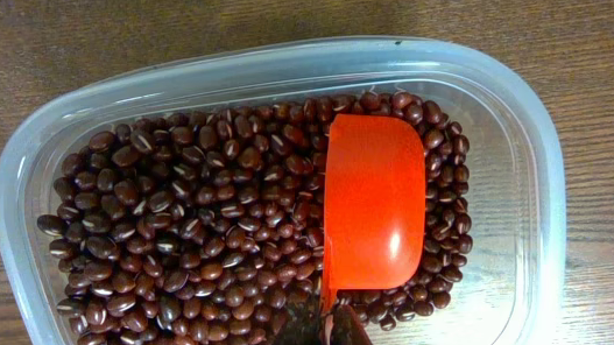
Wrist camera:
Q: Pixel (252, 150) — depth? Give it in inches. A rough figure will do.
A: That's 5 inches.
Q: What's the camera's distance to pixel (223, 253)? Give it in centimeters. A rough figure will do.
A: Roughly 13 centimeters.
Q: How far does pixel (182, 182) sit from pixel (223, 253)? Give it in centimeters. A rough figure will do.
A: Somewhere around 3 centimeters.
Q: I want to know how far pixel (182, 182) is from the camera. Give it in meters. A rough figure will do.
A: Around 0.12 meters.
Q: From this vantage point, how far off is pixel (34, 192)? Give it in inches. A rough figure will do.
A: I'd say 4 inches.
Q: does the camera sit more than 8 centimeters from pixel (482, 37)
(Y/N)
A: Y.
